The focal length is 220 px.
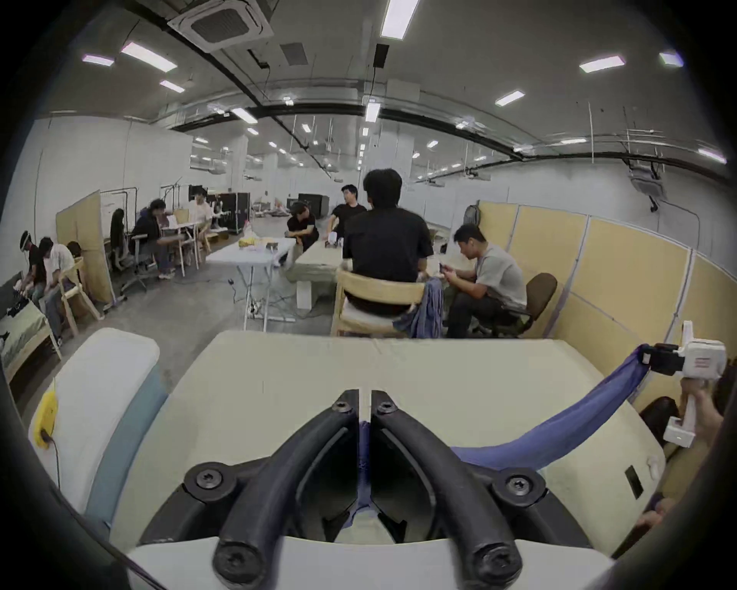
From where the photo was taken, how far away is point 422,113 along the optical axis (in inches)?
184.18

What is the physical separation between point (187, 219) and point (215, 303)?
1.82 metres

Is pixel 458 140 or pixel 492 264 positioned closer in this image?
pixel 492 264

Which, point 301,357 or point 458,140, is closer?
point 301,357

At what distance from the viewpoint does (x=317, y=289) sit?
2135 mm

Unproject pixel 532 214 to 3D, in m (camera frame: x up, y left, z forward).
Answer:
(0.849, -1.711, 1.765)

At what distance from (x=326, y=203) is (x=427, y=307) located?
7.10m

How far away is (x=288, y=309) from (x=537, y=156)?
7732 millimetres

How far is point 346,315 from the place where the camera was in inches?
46.47

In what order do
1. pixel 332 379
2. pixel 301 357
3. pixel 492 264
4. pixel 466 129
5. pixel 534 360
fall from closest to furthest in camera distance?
1. pixel 332 379
2. pixel 301 357
3. pixel 534 360
4. pixel 492 264
5. pixel 466 129

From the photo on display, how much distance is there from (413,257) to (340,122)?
7.27 m

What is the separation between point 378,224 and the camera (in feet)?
3.27

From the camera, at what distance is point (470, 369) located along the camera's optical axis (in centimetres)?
78.2

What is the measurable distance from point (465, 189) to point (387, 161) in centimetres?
334.0

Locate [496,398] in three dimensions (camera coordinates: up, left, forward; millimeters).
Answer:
(-364, -453, 638)

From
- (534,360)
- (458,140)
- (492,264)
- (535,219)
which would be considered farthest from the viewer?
(458,140)

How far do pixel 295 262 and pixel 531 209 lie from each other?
2.44m

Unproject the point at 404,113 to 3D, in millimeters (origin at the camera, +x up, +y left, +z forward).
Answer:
(4749, -937, 4353)

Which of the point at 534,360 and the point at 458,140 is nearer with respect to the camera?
the point at 534,360

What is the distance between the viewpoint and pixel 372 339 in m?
0.92

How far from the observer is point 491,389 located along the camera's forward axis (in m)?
0.68

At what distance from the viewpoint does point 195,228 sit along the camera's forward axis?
8.316ft

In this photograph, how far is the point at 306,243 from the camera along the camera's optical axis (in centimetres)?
305.8
